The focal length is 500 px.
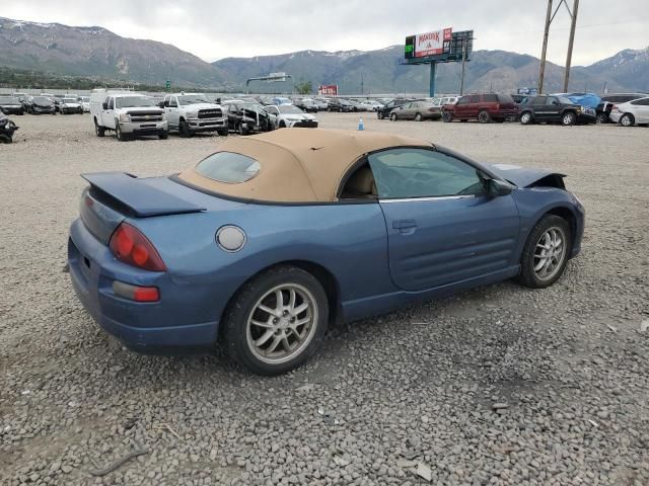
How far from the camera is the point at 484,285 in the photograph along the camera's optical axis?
407 centimetres

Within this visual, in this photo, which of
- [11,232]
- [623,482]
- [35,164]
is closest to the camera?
[623,482]

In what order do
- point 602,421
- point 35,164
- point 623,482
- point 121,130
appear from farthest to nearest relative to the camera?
point 121,130 > point 35,164 > point 602,421 > point 623,482

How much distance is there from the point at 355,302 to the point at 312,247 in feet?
1.80

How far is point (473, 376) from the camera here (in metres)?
3.15

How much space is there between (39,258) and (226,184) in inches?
125

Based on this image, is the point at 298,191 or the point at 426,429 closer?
the point at 426,429

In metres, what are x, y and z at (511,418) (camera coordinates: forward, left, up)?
(2.74, -1.02, -0.96)

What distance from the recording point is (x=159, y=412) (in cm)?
281

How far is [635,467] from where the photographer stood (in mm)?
2383

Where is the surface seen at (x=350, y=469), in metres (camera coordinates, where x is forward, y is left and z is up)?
(2.39, -0.12, -1.07)

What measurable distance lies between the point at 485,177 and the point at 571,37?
39304mm

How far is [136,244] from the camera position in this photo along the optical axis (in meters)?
2.73

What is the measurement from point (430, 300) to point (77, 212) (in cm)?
589

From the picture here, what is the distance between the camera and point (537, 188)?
14.3 feet

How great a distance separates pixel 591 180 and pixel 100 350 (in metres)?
9.72

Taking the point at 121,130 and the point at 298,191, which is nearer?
the point at 298,191

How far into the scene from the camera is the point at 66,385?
3053 millimetres

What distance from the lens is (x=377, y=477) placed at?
2340mm

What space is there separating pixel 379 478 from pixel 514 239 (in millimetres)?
2467

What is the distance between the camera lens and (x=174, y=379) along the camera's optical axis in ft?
10.3

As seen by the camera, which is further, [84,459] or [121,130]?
[121,130]

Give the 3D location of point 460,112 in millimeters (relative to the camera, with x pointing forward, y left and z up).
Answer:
(31156, -8419, 8044)
